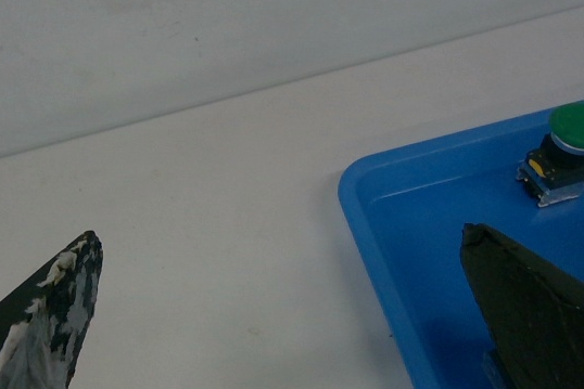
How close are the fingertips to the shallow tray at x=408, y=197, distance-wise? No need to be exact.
Approx. 27 cm.
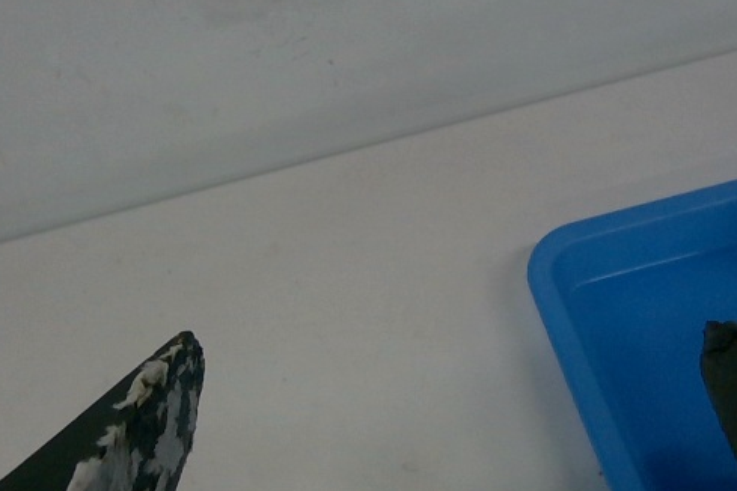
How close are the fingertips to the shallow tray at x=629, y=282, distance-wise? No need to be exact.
Approx. 27 cm.
